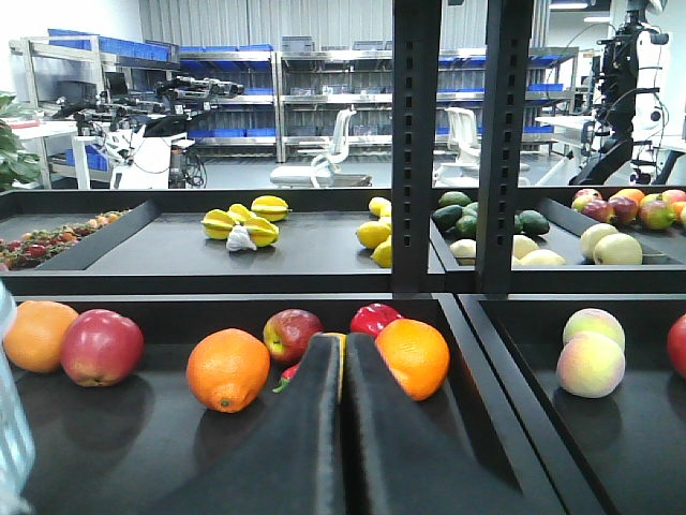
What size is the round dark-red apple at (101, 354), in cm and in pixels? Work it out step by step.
Real span ≈ 9.2 cm
Endpoints: (101, 309), (101, 385)
Span in the image = 385 - 309 = 76 px
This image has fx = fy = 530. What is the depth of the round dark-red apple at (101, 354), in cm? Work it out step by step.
Distance = focal length * real span / span in the image = 530 * 9.2 / 76 = 64.2 cm
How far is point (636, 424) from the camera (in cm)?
58.8
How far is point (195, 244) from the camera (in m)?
1.255
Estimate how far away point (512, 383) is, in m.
0.547
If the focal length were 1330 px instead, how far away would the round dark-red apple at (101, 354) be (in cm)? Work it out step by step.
Distance = focal length * real span / span in the image = 1330 * 9.2 / 76 = 161.0 cm
